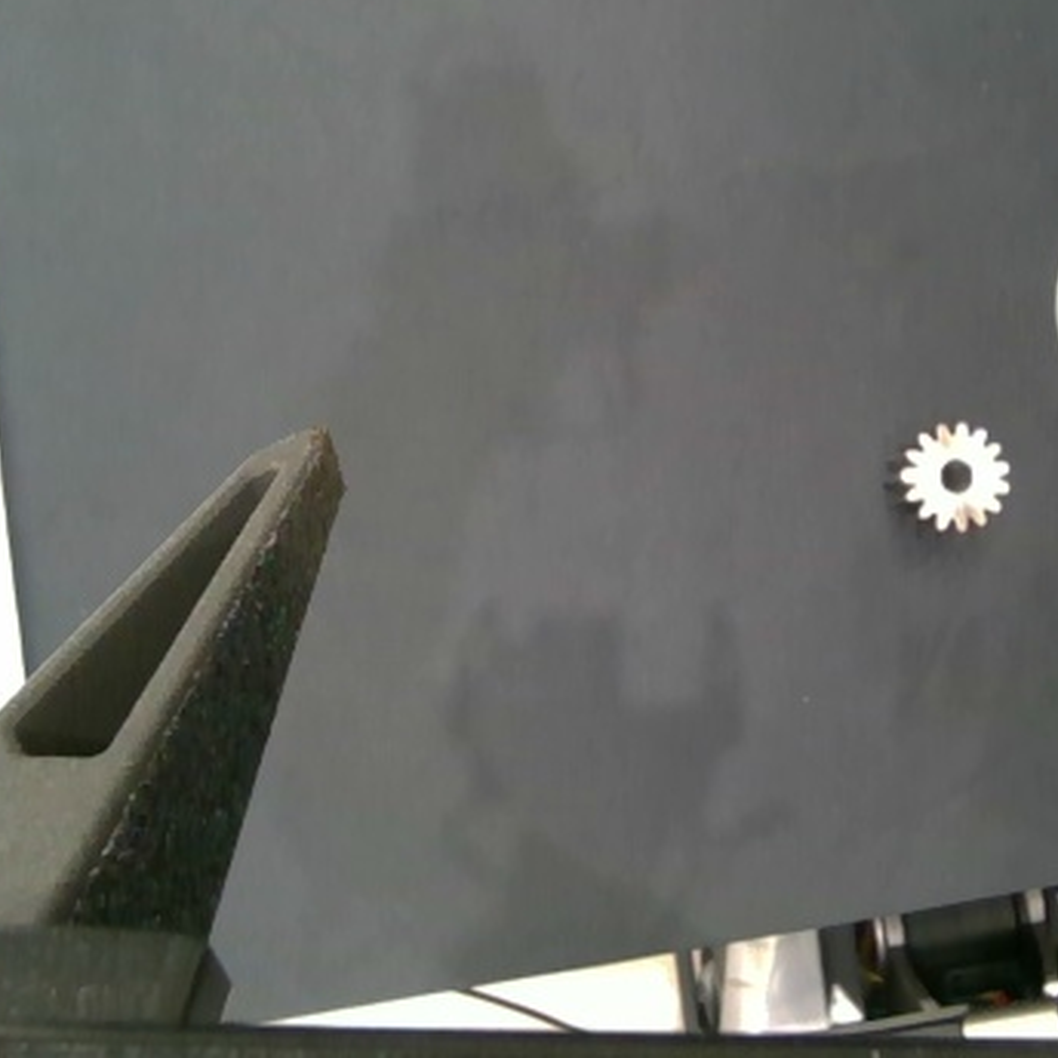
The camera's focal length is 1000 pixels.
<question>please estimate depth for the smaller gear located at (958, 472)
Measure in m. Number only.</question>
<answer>0.467</answer>
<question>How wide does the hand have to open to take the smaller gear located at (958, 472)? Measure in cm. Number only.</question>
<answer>5.0</answer>
